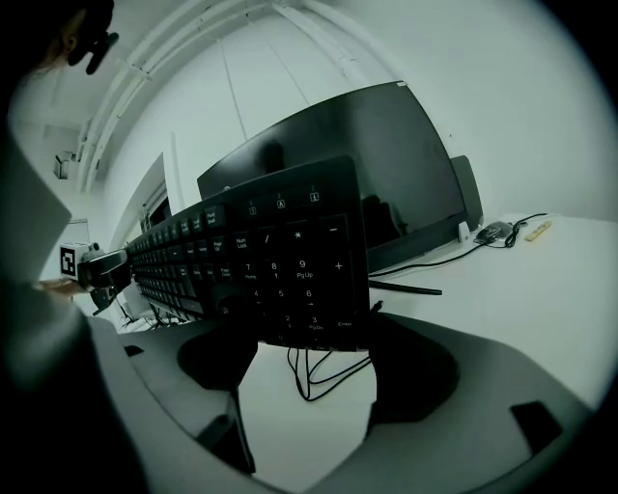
estimated depth of the spot at (373, 305): 28.7 cm
est. distance the spot at (358, 368) to the spot at (409, 211): 29.5 cm
distance camera to the spot at (317, 108): 26.1 cm
the spot at (409, 211) observed depth: 26.3 cm
depth reading for the spot at (291, 166): 29.6 cm
the spot at (281, 156) camera depth: 29.6 cm
